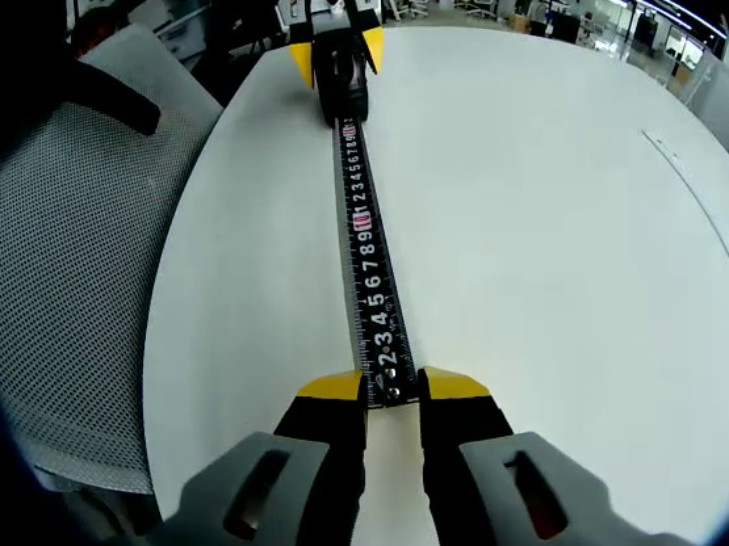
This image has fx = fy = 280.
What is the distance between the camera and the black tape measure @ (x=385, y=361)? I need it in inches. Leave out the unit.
4.7
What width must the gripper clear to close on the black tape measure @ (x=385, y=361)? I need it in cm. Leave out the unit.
2.4
